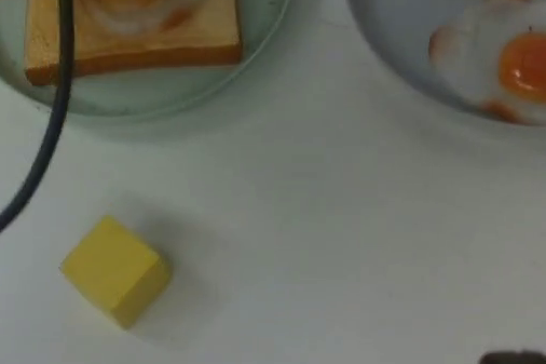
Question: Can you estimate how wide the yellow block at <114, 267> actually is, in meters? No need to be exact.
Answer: The yellow block at <114, 267>: about 0.04 meters.

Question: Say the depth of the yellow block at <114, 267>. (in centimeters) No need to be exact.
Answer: About 45 centimeters from the camera.

